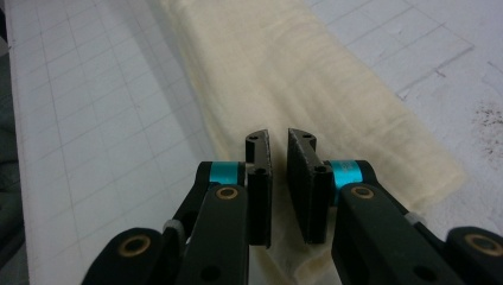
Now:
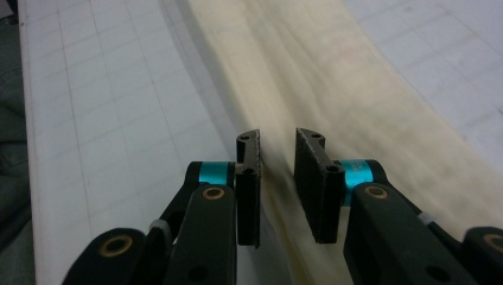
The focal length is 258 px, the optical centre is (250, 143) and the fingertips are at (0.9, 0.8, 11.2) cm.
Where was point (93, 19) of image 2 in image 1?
[72, 35]
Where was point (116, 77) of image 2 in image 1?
[94, 84]
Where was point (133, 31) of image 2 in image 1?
[107, 41]
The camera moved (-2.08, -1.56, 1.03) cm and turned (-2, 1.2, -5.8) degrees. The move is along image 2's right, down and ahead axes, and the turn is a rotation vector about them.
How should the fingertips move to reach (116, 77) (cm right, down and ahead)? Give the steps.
Same point in image 1: (94, 84)
Lens distortion: small
With the camera's turn undone = (94, 84) rotated by (2, -1.2, 5.8) degrees = (92, 57)
Shift in x = 92 - 116 = -24 px
Pixels from centre = 92 - 250 = -158 px
Depth = (focal length * move right - pixels from centre * move ahead) / shift = (258 * (-2.08) - (-158) * 1.03) / (-24) = (-536.64 - (-162.74)) / (-24) = -373.9 / (-24) = 15.6 cm
Right of the camera = (x - centre x) * depth / focal length = (116 - 250) * 15.6 / 258 = -8.1 cm
Down from the camera = (y - centre y) * depth / focal length = (77 - 143) * 15.6 / 258 = -4.0 cm
From the fingertips = (right, down, depth) - fingertips = (-8.1, -4.0, 15.6) - (0.9, 0.8, 11.2) = (-9.0, -4.8, 4.4) cm
Between the fingers? no
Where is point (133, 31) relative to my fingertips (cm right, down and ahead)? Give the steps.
Same point in image 1: (107, 41)
Lens distortion: small
With the camera's turn undone = (107, 41) rotated by (2, -1.2, 5.8) degrees = (109, 14)
Shift in x = 109 - 133 = -24 px
Pixels from centre = 109 - 250 = -141 px
Depth = (focal length * move right - pixels from centre * move ahead) / shift = (258 * (-2.08) - (-141) * 1.03) / (-24) = (-536.64 - (-145.23)) / (-24) = -391.41 / (-24) = 16.3 cm
Right of the camera = (x - centre x) * depth / focal length = (133 - 250) * 16.3 / 258 = -7.4 cm
Down from the camera = (y - centre y) * depth / focal length = (31 - 143) * 16.3 / 258 = -7.1 cm
From the fingertips = (right, down, depth) - fingertips = (-7.4, -7.1, 16.3) - (0.9, 0.8, 11.2) = (-8.3, -7.9, 5.1) cm
Between the fingers? no
